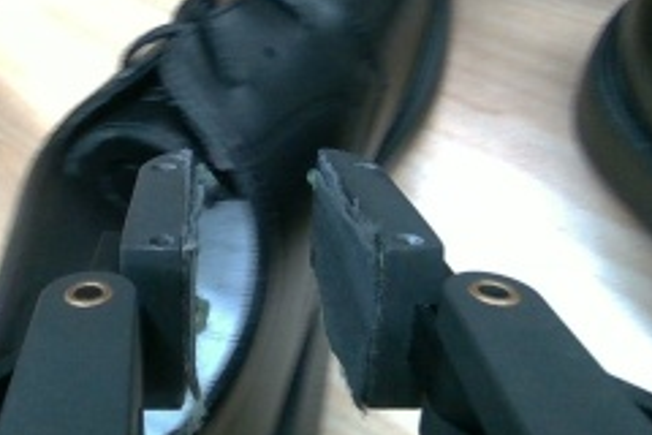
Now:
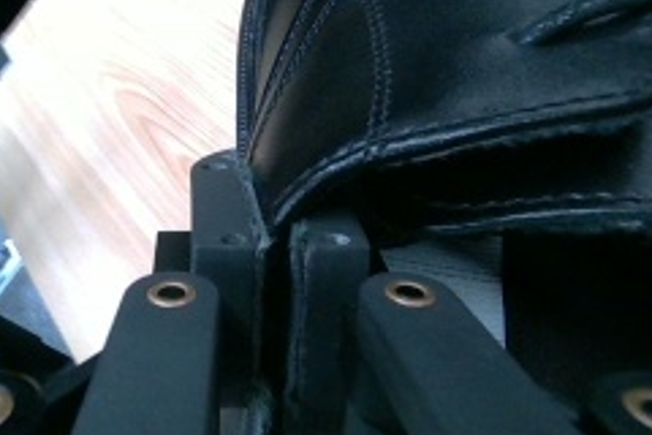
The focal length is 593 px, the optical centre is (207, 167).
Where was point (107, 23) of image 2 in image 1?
out of view
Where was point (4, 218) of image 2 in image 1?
out of view
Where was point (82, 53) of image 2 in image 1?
out of view
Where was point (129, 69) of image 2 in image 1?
out of view
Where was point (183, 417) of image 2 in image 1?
on the gripper
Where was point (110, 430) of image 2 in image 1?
on the gripper
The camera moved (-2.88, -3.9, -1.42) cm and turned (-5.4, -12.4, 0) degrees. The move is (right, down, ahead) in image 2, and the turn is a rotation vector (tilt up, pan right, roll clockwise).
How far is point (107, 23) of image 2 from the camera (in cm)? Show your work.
Same point in image 1: out of view, so can't triangulate
Depth by eye ~ 44.2 cm
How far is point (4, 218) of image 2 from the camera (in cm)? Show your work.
Same point in image 1: out of view, so can't triangulate
Depth by eye ~ 42.7 cm
